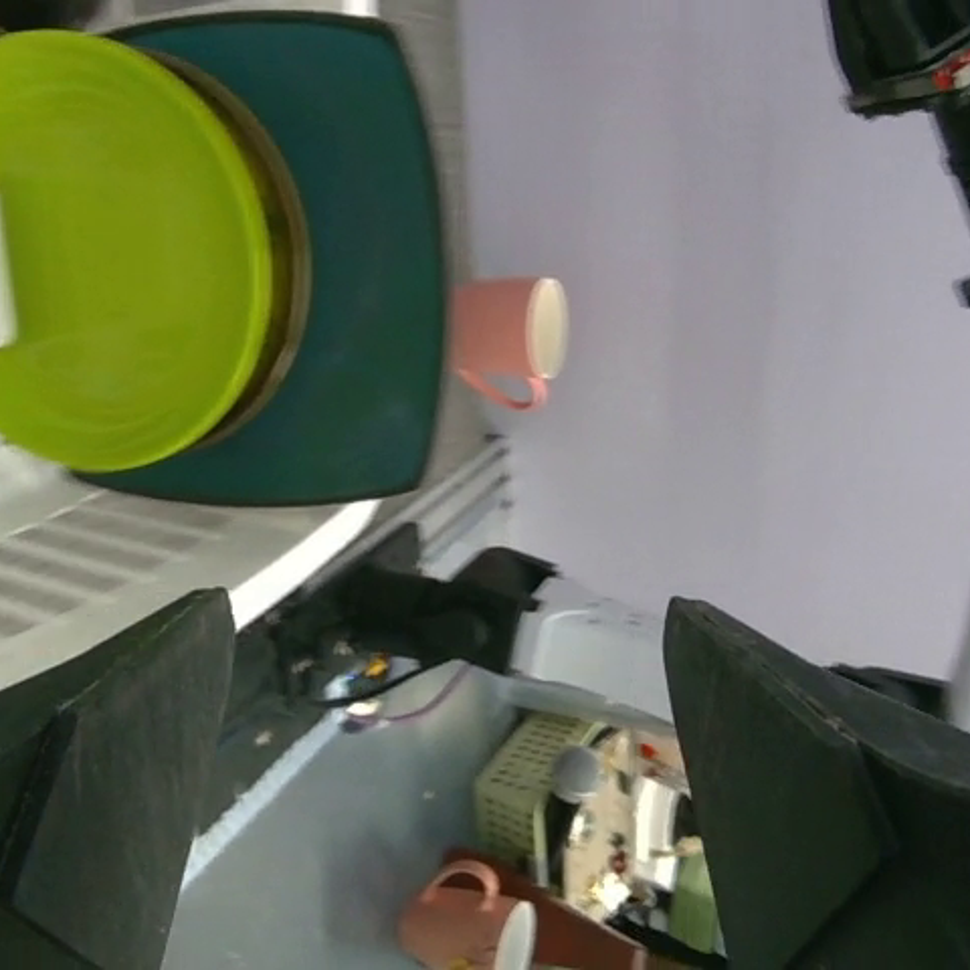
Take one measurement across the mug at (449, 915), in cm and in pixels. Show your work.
Real size ≈ 12.0 cm
Endpoints: (403, 915), (534, 915)
Size in the image = 534 - 403 = 131 px
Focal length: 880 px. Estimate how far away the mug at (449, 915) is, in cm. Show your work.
Depth = focal length · real size / size in the image = 880 · 12.0 / 131 = 80.6 cm
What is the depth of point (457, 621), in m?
0.586
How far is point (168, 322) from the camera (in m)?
0.310
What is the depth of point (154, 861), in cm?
11.0
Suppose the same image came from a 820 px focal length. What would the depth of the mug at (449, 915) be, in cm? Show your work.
Depth = focal length · real size / size in the image = 820 · 12.0 / 131 = 75.1 cm
